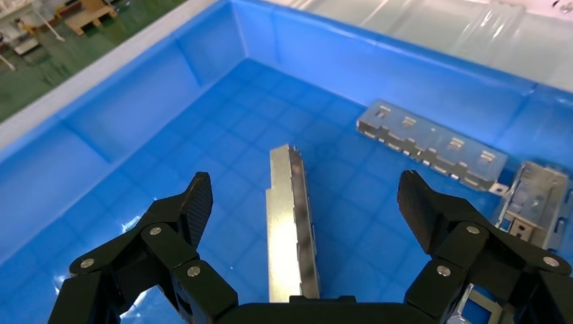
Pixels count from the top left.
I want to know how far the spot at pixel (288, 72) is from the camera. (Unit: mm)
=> around 341 millimeters
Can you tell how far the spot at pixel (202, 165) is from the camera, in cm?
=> around 28.8 centimeters
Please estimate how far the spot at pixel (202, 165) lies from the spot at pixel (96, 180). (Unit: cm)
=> around 10.7 centimeters
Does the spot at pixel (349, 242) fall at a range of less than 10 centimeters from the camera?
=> no
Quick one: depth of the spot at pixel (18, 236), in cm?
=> around 25.6 centimeters
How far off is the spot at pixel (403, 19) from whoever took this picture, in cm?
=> around 40.4 centimeters
